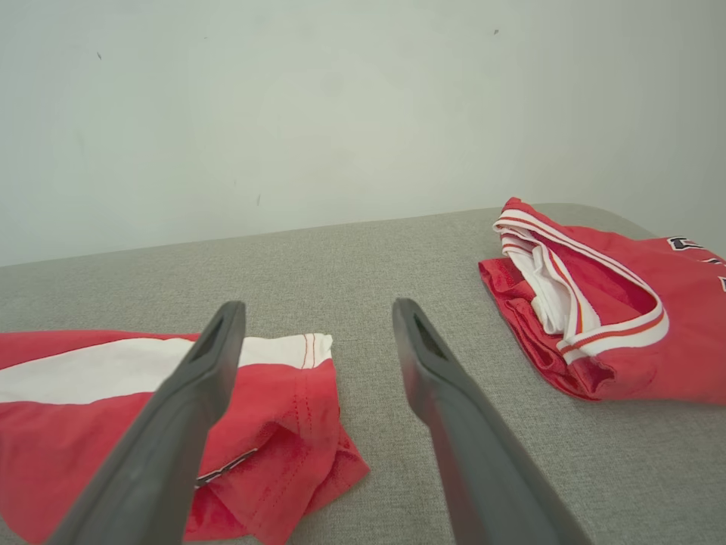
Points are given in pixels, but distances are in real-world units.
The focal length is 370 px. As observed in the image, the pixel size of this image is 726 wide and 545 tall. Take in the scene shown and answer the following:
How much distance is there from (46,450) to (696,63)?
0.871 metres

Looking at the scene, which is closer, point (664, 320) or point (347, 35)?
point (664, 320)

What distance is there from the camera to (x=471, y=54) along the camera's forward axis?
1.850 feet

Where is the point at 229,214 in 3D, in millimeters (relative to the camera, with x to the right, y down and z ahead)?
(-236, -102, 640)

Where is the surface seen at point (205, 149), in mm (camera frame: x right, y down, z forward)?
(-255, -199, 590)

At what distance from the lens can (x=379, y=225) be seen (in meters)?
0.470

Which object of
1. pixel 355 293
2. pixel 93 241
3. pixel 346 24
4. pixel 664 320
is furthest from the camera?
pixel 93 241

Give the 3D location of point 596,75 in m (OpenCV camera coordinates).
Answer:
(0.344, -0.291, 0.586)

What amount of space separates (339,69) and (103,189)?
1.441 ft

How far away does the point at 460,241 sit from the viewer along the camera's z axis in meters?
0.403

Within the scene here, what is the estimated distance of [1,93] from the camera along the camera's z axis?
1.728ft

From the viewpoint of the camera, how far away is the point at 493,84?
1.912 feet

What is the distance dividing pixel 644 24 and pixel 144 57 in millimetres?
718

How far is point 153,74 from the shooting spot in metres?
0.538

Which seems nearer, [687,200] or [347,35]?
[347,35]

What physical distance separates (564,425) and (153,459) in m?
0.215

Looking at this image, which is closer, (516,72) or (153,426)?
(153,426)

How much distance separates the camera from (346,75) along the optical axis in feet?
1.843

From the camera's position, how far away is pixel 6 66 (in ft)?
1.684

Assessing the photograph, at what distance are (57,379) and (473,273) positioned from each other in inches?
12.40

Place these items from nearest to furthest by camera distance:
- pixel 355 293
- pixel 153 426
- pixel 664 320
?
pixel 153 426
pixel 664 320
pixel 355 293

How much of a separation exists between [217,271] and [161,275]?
64 mm

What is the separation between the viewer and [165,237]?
649mm
